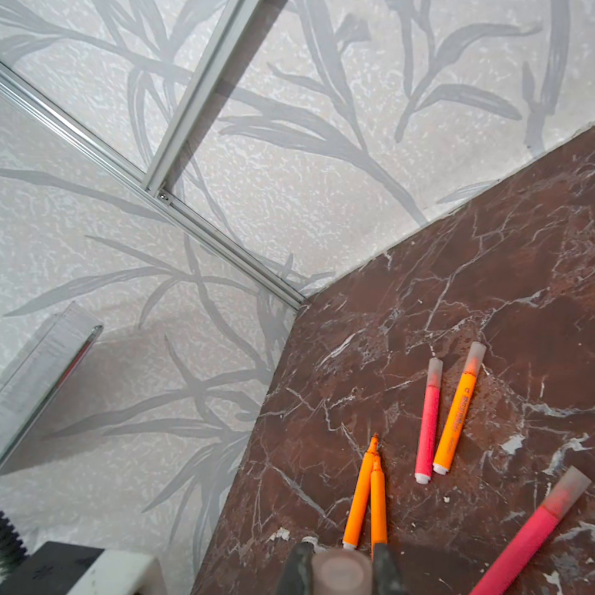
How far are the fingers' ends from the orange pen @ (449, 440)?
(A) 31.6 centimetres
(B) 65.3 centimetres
(A)
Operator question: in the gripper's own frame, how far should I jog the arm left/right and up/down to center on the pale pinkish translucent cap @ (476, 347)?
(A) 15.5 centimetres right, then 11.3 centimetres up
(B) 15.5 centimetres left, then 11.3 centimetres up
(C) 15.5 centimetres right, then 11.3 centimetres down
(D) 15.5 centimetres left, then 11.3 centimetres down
(C)
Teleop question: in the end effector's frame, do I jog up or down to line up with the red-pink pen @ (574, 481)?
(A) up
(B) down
(B)
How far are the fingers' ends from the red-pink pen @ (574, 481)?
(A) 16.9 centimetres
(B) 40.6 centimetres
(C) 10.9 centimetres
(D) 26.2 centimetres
(D)
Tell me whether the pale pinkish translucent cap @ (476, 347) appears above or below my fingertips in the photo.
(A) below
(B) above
(B)
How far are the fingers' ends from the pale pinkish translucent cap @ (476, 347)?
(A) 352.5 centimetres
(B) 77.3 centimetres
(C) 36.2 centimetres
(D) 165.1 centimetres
(C)
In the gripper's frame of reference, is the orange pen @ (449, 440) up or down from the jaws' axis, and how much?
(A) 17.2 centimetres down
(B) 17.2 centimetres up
(A)
